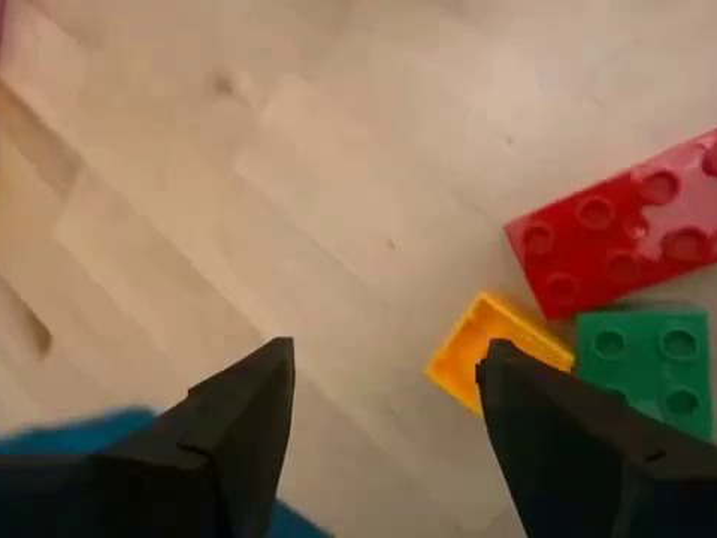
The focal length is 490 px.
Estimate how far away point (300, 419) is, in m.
0.204
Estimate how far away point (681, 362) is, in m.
0.127
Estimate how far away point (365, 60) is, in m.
0.175
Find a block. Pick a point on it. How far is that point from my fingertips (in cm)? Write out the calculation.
Where the fingertips would meet: pixel (390, 355), depth ≈ 10.9 cm
Block: pixel (696, 206), depth ≈ 12.3 cm
Ahead = object depth - fingertip depth = 12.3 - 10.9 = 1.4 cm
Right of the fingertips ≈ 8.0 cm
Down from the fingertips ≈ -3.6 cm
Straight-line distance = sqrt(ahead^2 + right^2 + down^2) = sqrt(1.4^2 + 8.0^2 + (-3.6)^2) = 8.9 cm
